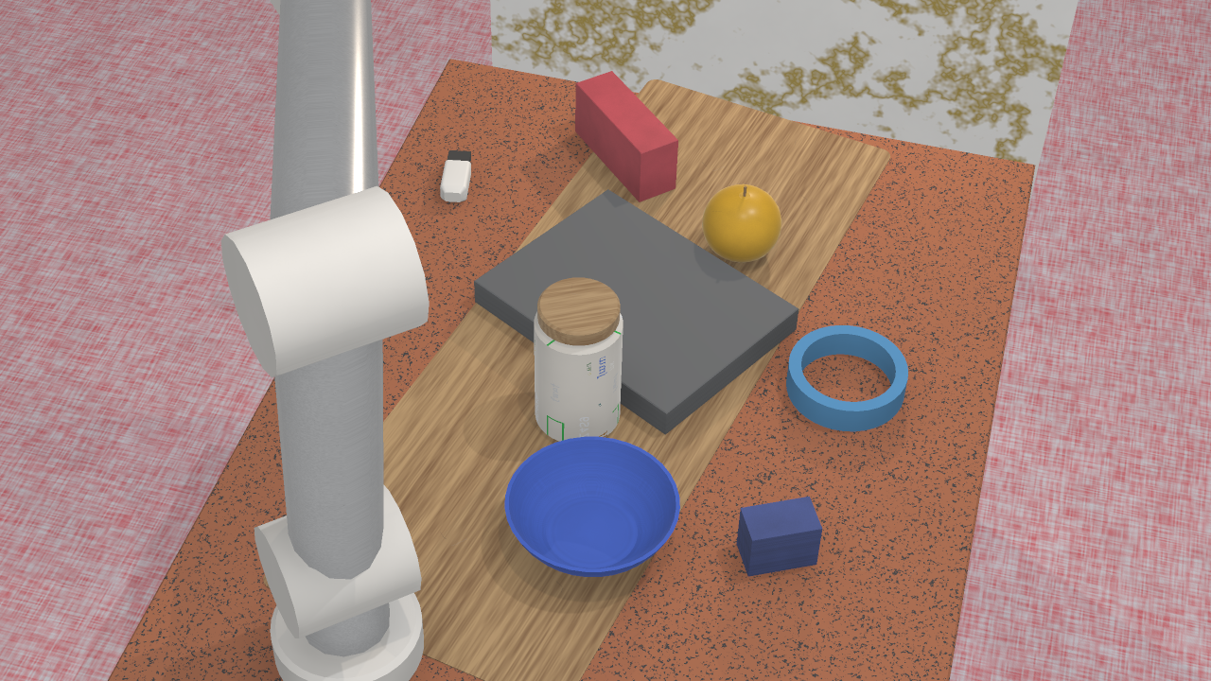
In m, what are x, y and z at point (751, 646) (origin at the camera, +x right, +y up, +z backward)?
(0.105, -0.219, -1.327)

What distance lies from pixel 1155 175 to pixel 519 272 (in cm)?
154.1

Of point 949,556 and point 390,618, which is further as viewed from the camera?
point 949,556

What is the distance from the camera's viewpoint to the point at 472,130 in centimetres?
173.2

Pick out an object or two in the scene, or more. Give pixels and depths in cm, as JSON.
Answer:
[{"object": "block", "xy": [626, 136], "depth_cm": 163.7}, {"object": "bowl", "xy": [592, 506], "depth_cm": 140.9}]

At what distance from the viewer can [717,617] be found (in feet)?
4.411

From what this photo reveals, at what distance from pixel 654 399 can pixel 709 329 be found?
0.091m

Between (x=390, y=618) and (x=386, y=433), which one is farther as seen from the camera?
(x=386, y=433)

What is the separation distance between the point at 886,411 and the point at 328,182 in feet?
1.971

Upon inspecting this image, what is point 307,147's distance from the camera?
1058 millimetres

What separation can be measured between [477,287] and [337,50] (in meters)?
0.423

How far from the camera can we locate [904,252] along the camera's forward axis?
1.624 m

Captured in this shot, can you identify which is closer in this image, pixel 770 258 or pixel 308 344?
pixel 308 344

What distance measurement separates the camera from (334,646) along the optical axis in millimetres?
1264

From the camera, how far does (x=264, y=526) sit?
48.03 inches

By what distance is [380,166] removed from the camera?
2.773m

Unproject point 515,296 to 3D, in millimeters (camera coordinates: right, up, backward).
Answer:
(-75, 37, -1537)

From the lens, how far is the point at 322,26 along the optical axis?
1179mm
